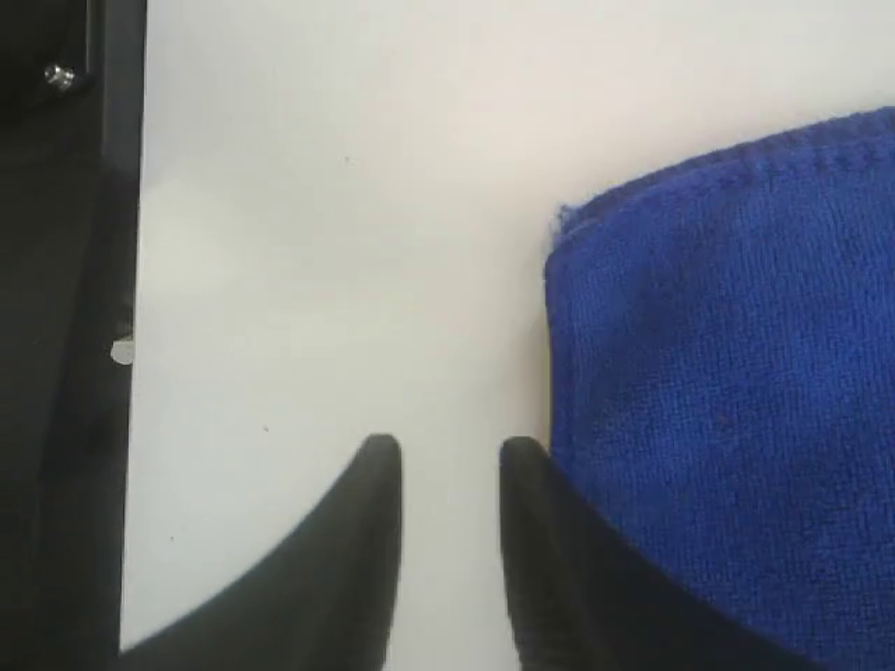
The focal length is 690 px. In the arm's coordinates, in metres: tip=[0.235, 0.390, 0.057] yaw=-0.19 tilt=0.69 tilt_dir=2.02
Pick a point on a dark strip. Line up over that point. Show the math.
Dark strip: at (56, 351)
Where the gripper would land: (534, 484)
Error right in the image ≈ -0.183 m
Error up in the image ≈ 0.039 m
Image right, in the arm's axes = (cos(yaw), sin(yaw)) = (cos(-0.19), sin(-0.19)) = (0.982, -0.189)
Image up, in the arm's axes = (-sin(yaw), cos(yaw)) = (0.189, 0.982)
Move = error right × image right + error up × image up = -0.183 × (0.982, -0.189) + 0.039 × (0.189, 0.982) = (-0.172, 0.073) m
Target = tip + move = (0.235, 0.390) + (-0.172, 0.073) = (0.063, 0.463) m
Length of the move = √((-0.172)² + 0.073²) = 0.187 m
Lined up already (within 0.02 m)? 0.187 ≥ 0.02, so no
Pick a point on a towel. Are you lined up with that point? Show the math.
Towel: at (727, 364)
Where the gripper would land: (534, 484)
Error right in the image ≈ 0.043 m
Error up in the image ≈ 0.027 m
Image right, in the arm's axes = (cos(yaw), sin(yaw)) = (cos(-0.19), sin(-0.19)) = (0.982, -0.189)
Image up, in the arm's axes = (-sin(yaw), cos(yaw)) = (0.189, 0.982)
Move = error right × image right + error up × image up = 0.043 × (0.982, -0.189) + 0.027 × (0.189, 0.982) = (0.047, 0.018) m
Target = tip + move = (0.235, 0.390) + (0.047, 0.018) = (0.282, 0.408) m
Length of the move = √(0.047² + 0.018²) = 0.050 m
Lined up (within 0.02 m)? 0.050 ≥ 0.02, so no
